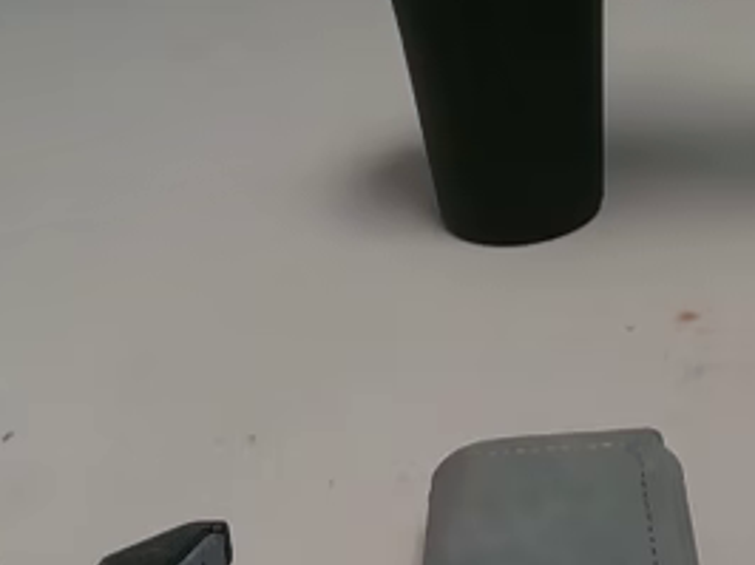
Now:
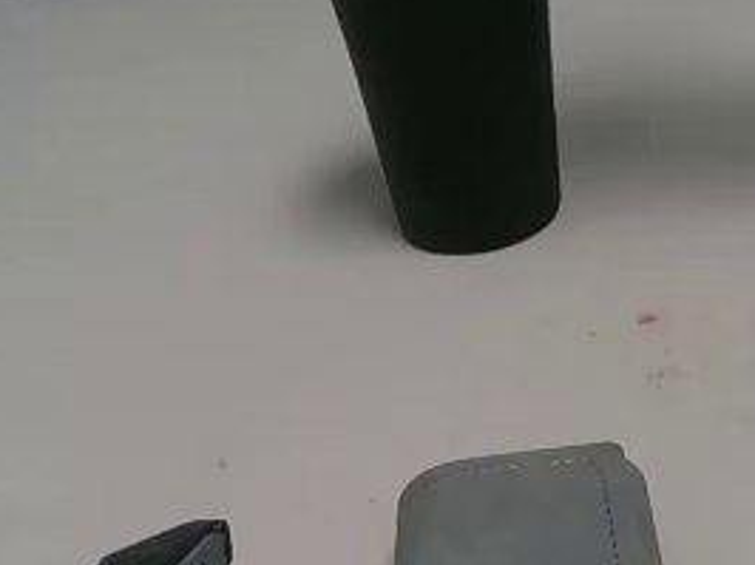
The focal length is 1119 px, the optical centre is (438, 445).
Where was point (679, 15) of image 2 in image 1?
[729, 25]
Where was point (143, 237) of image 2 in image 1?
[183, 215]
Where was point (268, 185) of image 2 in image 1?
[310, 171]
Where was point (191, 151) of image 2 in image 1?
[234, 135]
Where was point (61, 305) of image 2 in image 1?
[98, 277]
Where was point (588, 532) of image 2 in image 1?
[624, 515]
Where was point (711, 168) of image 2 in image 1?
out of view
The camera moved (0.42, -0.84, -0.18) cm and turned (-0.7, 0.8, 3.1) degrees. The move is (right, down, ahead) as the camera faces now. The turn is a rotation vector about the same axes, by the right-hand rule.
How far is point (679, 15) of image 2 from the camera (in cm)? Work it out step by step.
Match in image 1: (729, 25)
Lens distortion: small
Without the rotation = (729, 25) rotated by (0.7, -0.8, -3.1) degrees = (690, -4)
Shift in y = -4 − 15 = -19 px
Pixels from centre = -4 − 445 = -449 px
Depth = (focal length × move down − pixels from centre × move ahead) ÷ shift = (1119 × (-0.84) − (-449) × (-0.18)) ÷ (-19) = (-939.96 − 80.82) ÷ (-19) = -1020.78 ÷ (-19) = 53.7 cm
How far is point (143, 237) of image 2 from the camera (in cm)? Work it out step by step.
Match in image 1: (183, 215)
Lens distortion: small
Without the rotation = (183, 215) rotated by (0.7, -0.8, -3.1) degrees = (153, 215)
Shift in y = 215 − 237 = -22 px
Pixels from centre = 215 − 445 = -230 px
Depth = (focal length × move down − pixels from centre × move ahead) ÷ shift = (1119 × (-0.84) − (-230) × (-0.18)) ÷ (-22) = (-939.96 − 41.4) ÷ (-22) = -981.36 ÷ (-22) = 44.6 cm
